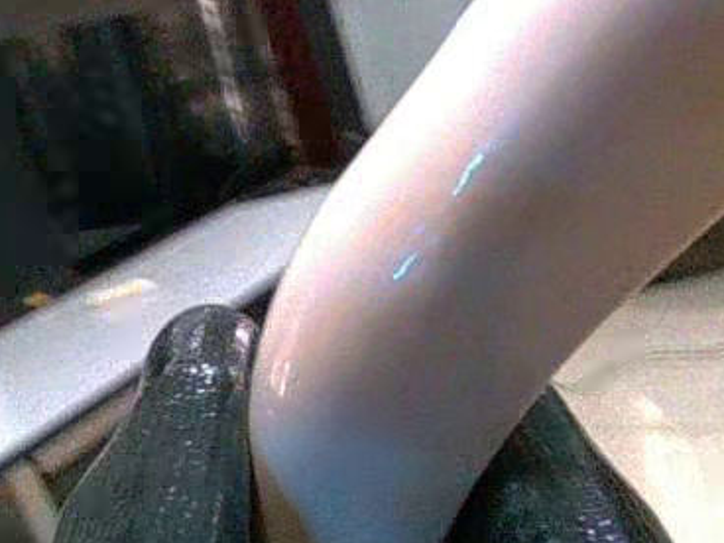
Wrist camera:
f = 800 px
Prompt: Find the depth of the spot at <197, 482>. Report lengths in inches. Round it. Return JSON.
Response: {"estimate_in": 2}

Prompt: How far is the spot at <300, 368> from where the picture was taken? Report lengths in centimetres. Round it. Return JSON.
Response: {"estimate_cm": 6}

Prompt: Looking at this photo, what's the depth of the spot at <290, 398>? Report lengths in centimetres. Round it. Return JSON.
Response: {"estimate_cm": 6}

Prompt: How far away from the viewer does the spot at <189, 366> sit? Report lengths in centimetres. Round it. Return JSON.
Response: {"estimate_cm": 7}

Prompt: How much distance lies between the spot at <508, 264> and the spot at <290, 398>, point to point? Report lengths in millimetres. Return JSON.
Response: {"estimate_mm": 19}

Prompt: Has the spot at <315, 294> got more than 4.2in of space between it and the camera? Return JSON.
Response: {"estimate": false}

